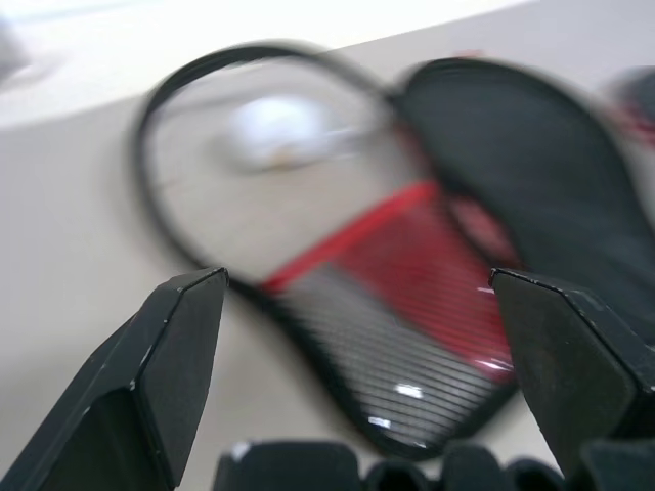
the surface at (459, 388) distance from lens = 7.3 in.
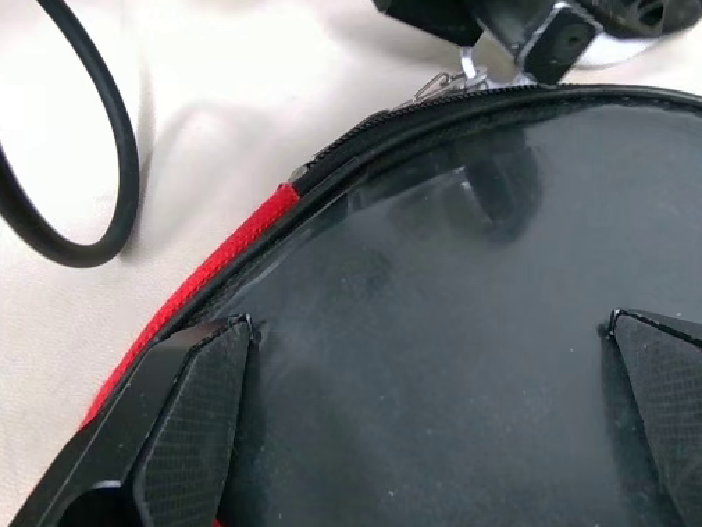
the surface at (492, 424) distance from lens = 3.7 in.
